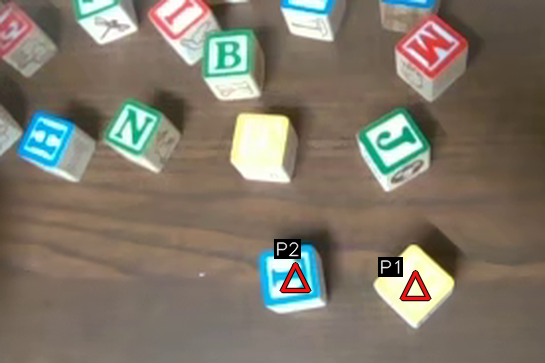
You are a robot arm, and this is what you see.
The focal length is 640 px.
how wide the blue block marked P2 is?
0.033 metres
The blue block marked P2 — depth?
0.341 metres
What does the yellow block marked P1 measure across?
0.031 metres
